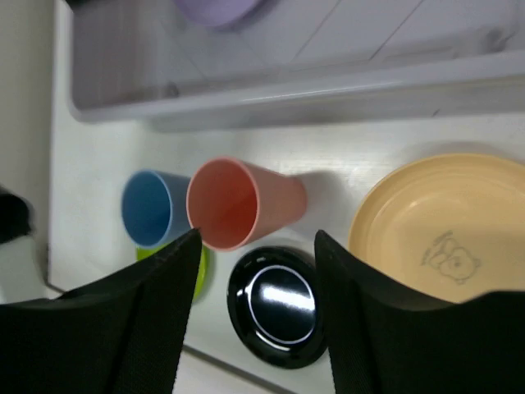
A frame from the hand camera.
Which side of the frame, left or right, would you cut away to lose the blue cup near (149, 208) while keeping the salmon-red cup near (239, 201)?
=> left
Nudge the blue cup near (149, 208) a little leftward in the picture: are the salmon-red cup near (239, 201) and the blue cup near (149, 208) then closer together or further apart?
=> further apart
